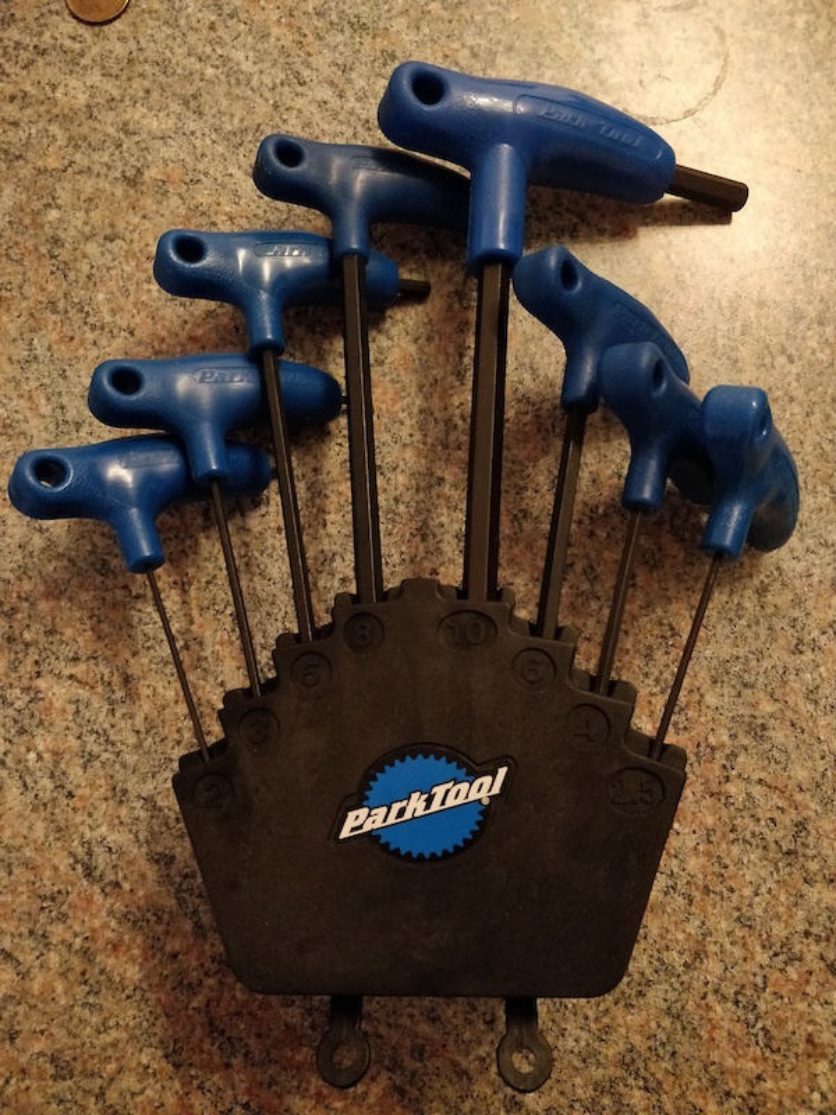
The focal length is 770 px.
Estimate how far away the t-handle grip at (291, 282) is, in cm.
28.2
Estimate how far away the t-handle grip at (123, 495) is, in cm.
26.6
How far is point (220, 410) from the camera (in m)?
0.26
